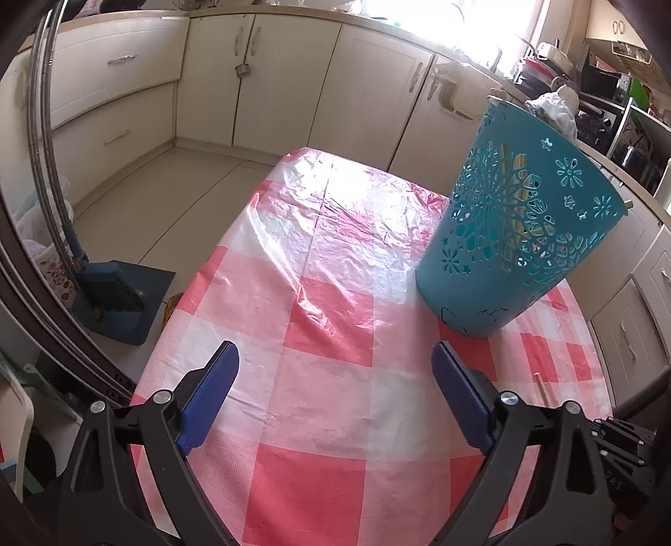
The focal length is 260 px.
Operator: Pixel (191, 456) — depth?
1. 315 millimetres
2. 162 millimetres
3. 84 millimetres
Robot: 3.
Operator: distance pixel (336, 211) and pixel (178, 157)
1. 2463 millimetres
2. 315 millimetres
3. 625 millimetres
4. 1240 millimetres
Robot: 4.
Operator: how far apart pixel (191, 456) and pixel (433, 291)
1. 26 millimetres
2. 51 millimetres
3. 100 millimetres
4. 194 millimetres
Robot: 4.
